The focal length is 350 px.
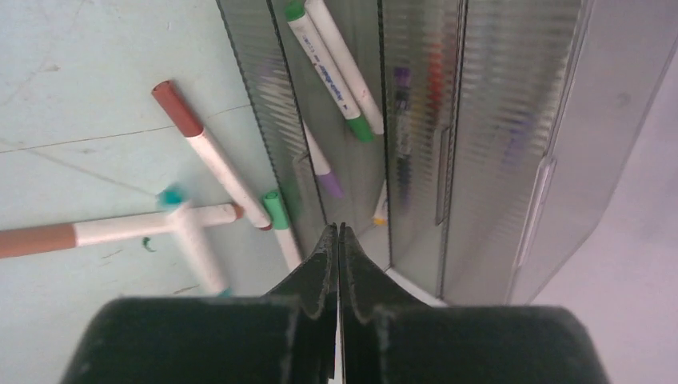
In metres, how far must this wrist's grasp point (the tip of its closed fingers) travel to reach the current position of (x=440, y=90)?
0.096

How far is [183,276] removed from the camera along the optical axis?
0.759 feet

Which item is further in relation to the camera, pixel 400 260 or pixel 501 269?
pixel 400 260

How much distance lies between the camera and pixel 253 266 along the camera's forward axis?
0.891 ft

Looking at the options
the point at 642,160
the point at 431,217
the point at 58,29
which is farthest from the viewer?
the point at 642,160

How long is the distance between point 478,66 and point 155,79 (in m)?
0.162

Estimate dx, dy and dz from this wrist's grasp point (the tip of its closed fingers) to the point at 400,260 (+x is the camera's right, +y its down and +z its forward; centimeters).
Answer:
(5.1, 4.1, 14.2)

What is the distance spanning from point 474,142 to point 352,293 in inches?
5.29

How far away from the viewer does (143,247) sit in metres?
0.205

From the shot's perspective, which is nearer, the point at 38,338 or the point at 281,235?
the point at 38,338

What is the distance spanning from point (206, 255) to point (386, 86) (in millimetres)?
165

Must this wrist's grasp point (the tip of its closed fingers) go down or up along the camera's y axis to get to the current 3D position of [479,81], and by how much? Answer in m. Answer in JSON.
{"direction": "up", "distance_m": 0.070}

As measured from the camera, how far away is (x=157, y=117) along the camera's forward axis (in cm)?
18.4

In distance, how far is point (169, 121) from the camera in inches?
7.46

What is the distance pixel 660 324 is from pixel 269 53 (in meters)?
0.502

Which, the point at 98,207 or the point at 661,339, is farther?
the point at 661,339

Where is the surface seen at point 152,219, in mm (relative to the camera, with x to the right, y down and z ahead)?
(-110, 16, 199)

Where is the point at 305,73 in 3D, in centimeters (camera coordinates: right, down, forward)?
(-2.5, -8.1, 23.4)

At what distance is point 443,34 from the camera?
0.548 ft

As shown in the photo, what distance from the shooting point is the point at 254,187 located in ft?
0.809

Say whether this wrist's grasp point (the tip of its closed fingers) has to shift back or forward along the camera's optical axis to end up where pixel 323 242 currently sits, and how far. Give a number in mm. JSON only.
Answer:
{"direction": "back", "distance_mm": 31}

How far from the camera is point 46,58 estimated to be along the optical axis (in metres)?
0.146

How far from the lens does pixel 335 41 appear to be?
0.731ft

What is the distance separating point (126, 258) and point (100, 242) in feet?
0.065

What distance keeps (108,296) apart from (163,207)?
6.1 centimetres

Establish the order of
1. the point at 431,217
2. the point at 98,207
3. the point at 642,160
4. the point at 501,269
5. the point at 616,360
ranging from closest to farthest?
1. the point at 98,207
2. the point at 501,269
3. the point at 431,217
4. the point at 642,160
5. the point at 616,360

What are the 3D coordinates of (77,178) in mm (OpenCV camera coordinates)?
(-131, -7, 170)
